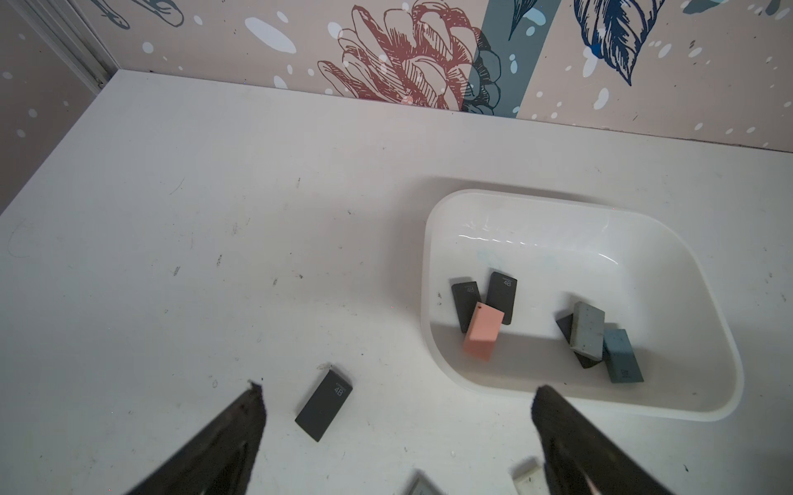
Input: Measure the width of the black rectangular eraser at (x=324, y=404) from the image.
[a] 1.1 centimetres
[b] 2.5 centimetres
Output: b
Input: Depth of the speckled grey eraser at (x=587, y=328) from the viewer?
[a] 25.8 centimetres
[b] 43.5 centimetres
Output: a
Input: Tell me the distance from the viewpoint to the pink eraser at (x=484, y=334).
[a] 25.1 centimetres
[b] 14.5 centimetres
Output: a
